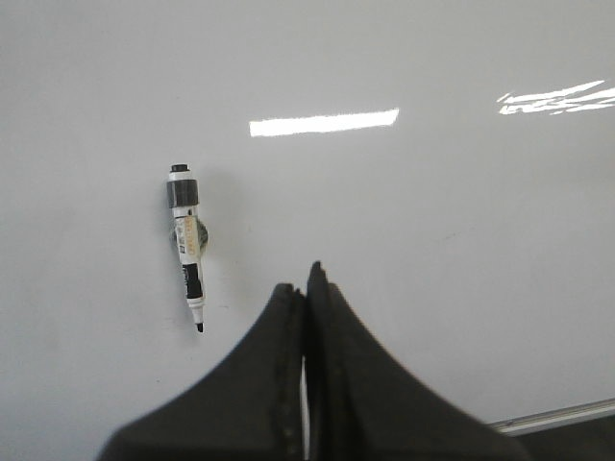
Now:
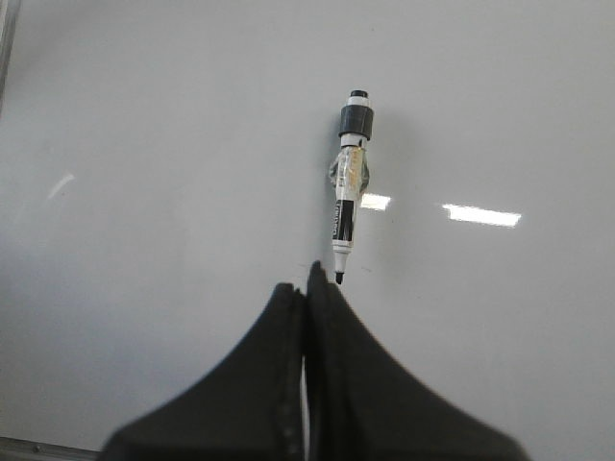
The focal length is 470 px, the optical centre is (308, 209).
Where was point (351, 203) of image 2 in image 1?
[194, 265]
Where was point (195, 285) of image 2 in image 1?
[76, 362]
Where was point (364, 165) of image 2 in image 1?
[199, 227]
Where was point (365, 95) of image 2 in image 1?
[185, 167]
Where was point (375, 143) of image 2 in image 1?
[204, 202]
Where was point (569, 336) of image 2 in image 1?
[387, 314]
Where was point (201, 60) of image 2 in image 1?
[15, 157]
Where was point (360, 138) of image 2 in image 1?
[189, 208]
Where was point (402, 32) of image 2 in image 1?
[204, 95]
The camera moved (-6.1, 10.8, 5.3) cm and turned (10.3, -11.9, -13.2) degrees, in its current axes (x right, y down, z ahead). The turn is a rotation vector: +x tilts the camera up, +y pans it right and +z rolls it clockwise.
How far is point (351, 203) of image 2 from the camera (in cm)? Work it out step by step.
Match in image 1: (194, 265)
Lens distortion: small
With the camera's turn undone = (194, 265) rotated by (-10.3, 11.9, 13.2) degrees = (272, 333)
Disparity in y = 333 - 203 = 130 px
Pixels from centre = 333 - 209 = 124 px
Depth = (focal length × move down - pixels from centre × move ahead) / disparity = (470 × 10.8 - 124 × 5.3) / 130 = (5076 - 657.2) / 130 = 4418.8 / 130 = 34.0 cm
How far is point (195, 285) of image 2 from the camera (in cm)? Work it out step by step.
Match in image 1: (76, 362)
Lens distortion: small
With the camera's turn undone = (76, 362) rotated by (-10.3, 11.9, 13.2) degrees = (140, 397)
Disparity in y = 397 - 285 = 112 px
Pixels from centre = 397 - 209 = 188 px
Depth = (focal length × move down - pixels from centre × move ahead) / disparity = (470 × 10.8 - 188 × 5.3) / 112 = (5076 - 996.4) / 112 = 4079.6 / 112 = 36.4 cm
